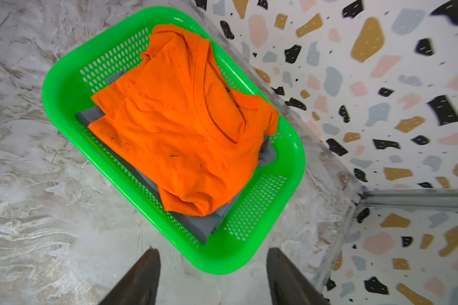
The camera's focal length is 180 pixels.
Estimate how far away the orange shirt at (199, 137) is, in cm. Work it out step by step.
Physical size ≈ 24.6 cm
Opposite edges: (132, 69), (245, 185)
Size in pixels = √((245 − 132)² + (185 − 69)²) = 162 px
Distance = focal length × physical size / size in pixels = 180 × 24.6 / 162 = 27.3 cm
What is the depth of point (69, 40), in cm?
34.7
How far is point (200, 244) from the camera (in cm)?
26.6
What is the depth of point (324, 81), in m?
0.38
